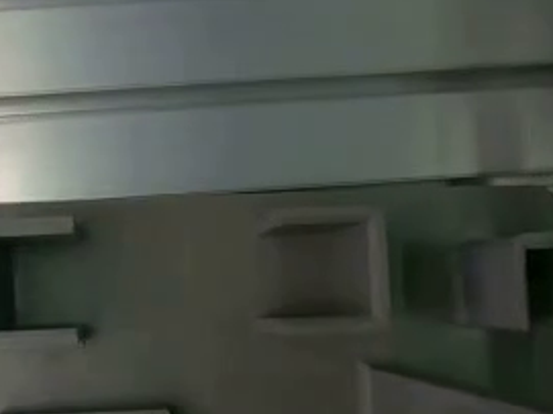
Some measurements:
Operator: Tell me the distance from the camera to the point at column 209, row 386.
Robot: 0.273 m
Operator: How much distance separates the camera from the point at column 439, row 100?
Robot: 0.306 m
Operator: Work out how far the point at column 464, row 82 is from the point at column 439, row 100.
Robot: 0.012 m
